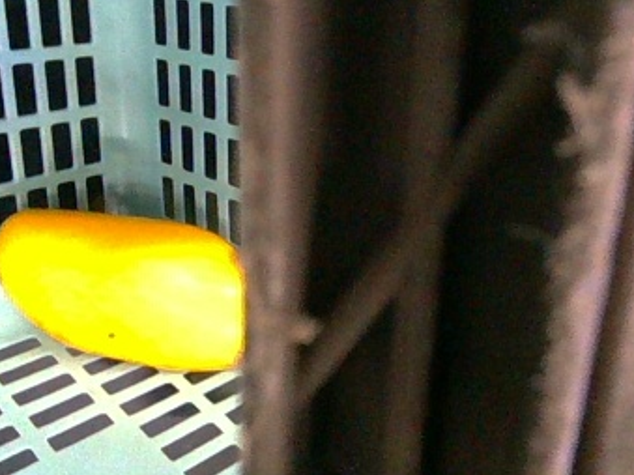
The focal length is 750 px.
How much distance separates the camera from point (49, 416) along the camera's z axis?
0.286 metres

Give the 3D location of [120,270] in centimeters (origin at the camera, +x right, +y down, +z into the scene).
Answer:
(-7.2, 1.2, 28.0)

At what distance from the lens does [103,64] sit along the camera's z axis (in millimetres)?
322

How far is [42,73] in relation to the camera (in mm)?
306

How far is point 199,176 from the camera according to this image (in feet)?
1.034

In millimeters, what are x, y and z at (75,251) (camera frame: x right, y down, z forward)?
(-90, 5, 288)

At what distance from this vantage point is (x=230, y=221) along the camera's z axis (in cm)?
30.6

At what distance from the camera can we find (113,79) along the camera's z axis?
0.326 m

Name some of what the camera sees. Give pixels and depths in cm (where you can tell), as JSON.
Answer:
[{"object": "mango", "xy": [120, 287], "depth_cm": 28.0}, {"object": "handle", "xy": [522, 227]}]

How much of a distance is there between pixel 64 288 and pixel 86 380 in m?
0.041

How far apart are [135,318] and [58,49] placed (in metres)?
0.116

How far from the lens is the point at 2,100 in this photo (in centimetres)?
30.0

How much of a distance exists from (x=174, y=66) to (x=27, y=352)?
13.4 centimetres

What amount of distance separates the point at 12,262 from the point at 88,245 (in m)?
0.034

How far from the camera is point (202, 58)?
0.969ft
